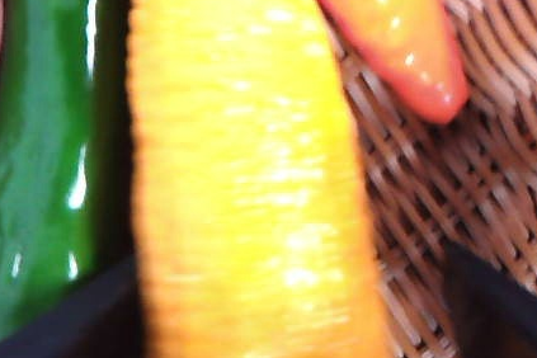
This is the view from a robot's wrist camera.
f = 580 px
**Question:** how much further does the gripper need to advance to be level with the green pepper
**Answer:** About 0.3 inches.

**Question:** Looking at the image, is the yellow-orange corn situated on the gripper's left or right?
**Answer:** Left.

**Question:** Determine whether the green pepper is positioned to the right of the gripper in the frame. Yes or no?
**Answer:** No.

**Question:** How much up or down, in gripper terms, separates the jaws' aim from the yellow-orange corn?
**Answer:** 0.9 inches up.

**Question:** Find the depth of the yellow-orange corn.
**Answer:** About 3.9 inches.

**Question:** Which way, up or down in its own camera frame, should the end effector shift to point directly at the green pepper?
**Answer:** Up.

